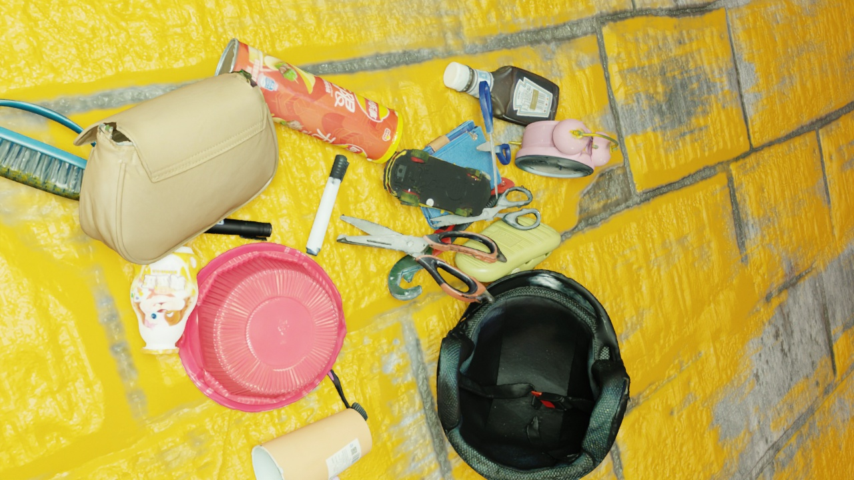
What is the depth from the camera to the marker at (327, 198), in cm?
75.0
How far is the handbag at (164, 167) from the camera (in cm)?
58.6
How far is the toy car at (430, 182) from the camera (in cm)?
79.5
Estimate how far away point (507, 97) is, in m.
0.89
